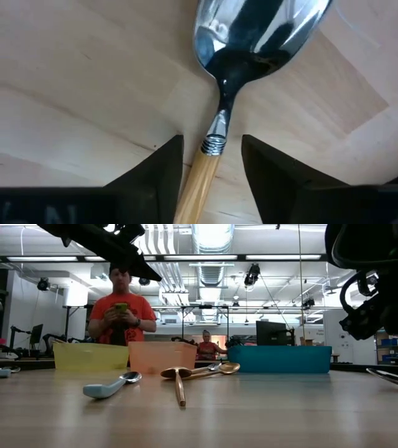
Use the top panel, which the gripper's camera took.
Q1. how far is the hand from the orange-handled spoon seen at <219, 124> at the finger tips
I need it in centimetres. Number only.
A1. 1.9

